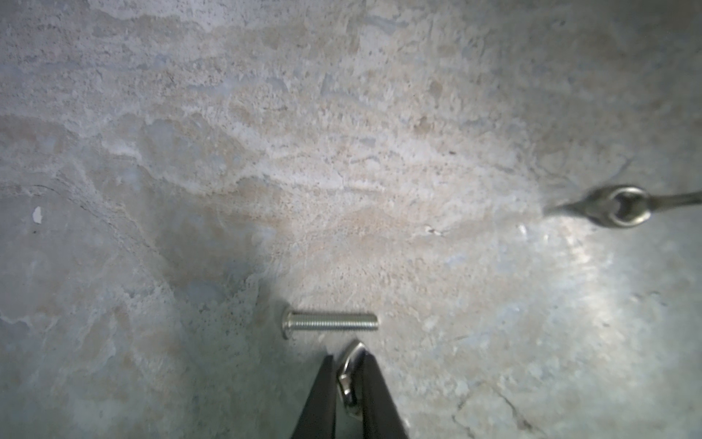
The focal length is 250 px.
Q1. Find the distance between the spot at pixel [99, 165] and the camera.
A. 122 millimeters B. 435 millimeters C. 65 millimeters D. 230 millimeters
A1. A.

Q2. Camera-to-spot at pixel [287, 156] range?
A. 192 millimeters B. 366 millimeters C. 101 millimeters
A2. C.

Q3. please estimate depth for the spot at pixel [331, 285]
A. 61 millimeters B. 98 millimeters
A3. B.

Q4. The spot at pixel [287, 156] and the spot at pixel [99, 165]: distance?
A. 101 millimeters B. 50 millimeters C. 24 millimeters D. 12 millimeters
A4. A.

